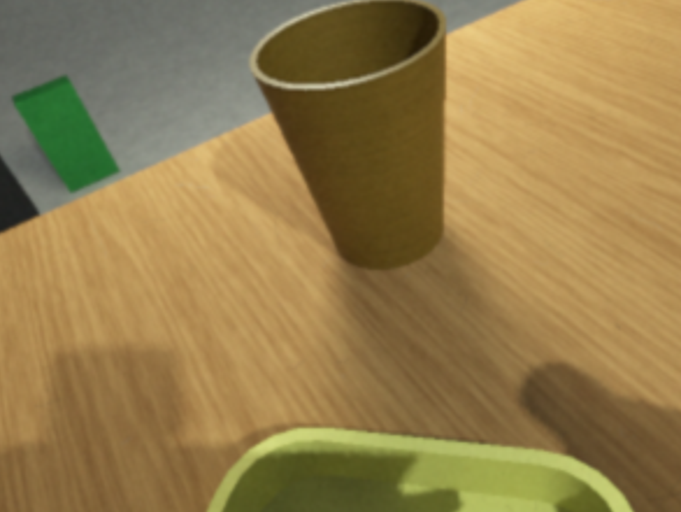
Distance, the cup at pixel (366, 124) to the surface at (42, 108) (centimetres)? Just the number. 178.9
what is distance of the cup at pixel (366, 124) to the camera
(Unit: centimetres) Just the number. 27.8
Measure how far the surface at (363, 91) and the surface at (475, 275) are from each other. (Unit: centimetres) Just the number. 11.4
Has the surface at (363, 91) got more than 15 centimeters of space between it and the camera? yes
So how far away from us is the surface at (475, 275) in this picture (centimetres)? Just the number. 32.6
The surface at (17, 129) is how far from the camera (centimetres)? Just the number. 243.0
How far away from the viewer does the surface at (154, 136) sit (centimetres)? Just the number. 215.0
How far away from the viewer does the surface at (259, 317) sit (centimetres)? Just the number. 33.9
